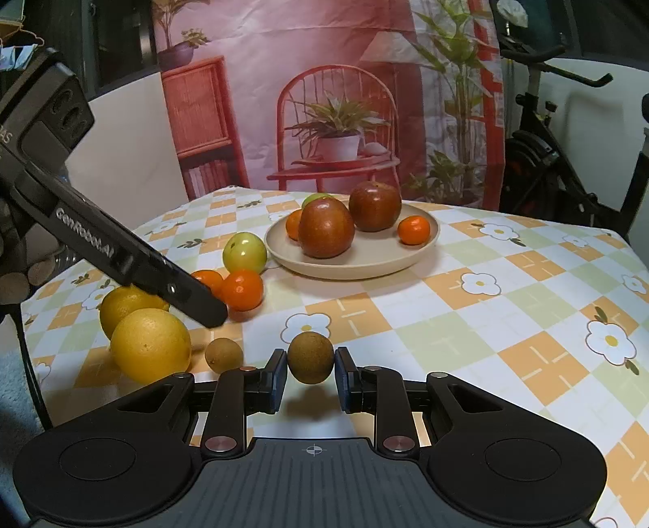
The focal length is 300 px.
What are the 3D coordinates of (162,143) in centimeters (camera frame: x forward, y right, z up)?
(106.8, -62.3, 58.8)

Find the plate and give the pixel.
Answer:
(365, 260)

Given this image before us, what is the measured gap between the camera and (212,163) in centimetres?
87.7

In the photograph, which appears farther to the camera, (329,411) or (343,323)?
(343,323)

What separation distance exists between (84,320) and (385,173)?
3.223 ft

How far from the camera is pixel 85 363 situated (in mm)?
221

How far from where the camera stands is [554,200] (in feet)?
2.87

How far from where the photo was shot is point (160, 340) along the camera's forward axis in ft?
0.57

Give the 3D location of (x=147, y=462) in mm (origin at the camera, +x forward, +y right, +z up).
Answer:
(46, -32, -35)

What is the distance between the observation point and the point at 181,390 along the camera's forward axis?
80 millimetres

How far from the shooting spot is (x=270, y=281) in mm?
303

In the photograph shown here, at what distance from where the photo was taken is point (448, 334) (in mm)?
203

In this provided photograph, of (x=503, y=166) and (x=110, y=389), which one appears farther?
(x=503, y=166)

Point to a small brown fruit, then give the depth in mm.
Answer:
(311, 356), 137 mm

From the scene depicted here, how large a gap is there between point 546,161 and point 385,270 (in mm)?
1107

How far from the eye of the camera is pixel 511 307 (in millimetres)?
213

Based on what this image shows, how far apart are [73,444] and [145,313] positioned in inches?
5.98

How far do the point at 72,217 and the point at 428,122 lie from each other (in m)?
1.11

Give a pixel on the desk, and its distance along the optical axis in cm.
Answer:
(446, 325), 21.2 cm

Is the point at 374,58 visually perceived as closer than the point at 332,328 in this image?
No
